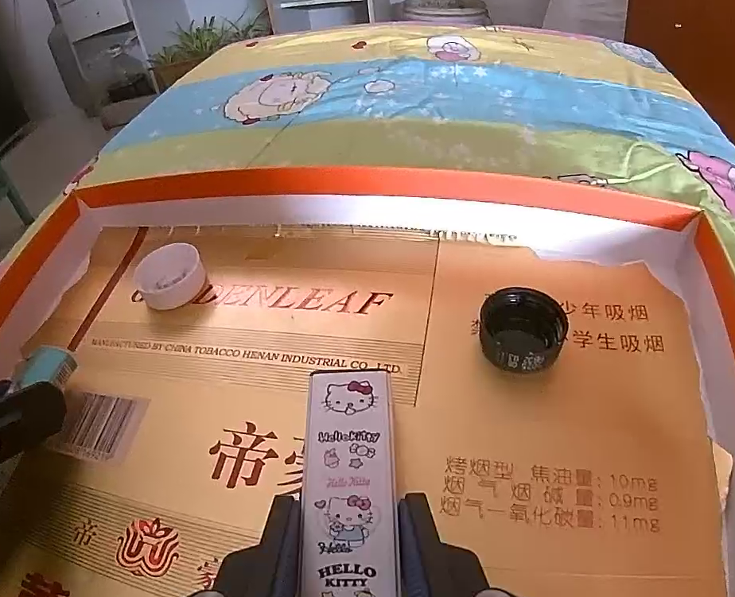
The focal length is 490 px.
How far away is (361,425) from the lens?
13.1 cm

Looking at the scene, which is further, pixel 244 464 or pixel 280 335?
pixel 280 335

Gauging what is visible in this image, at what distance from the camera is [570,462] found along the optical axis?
5.14 inches

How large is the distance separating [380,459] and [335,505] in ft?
0.058

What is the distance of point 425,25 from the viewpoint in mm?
467

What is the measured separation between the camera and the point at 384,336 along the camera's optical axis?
17.1 cm

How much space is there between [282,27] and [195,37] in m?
0.363

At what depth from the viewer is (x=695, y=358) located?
14.9cm

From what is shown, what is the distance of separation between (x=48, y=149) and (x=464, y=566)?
2408 mm

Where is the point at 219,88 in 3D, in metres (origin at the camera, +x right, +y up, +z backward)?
(-0.128, 0.193, -0.396)

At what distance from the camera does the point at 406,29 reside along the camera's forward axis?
0.462 meters

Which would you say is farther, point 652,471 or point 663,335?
point 663,335

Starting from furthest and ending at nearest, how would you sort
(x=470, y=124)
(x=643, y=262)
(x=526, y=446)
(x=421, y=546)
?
1. (x=470, y=124)
2. (x=643, y=262)
3. (x=526, y=446)
4. (x=421, y=546)

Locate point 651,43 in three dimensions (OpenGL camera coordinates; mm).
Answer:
(486, 468, -660)

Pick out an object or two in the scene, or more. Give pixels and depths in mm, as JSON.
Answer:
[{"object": "white cap", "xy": [170, 277], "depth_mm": 193}, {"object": "black cap", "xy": [523, 329], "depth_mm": 164}, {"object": "white cartoon-printed lighter", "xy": [350, 504], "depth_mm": 114}]

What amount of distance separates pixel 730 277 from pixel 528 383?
0.088 metres

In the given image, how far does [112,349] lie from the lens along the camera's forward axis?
18.1 cm

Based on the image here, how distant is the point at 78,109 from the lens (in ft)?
6.790
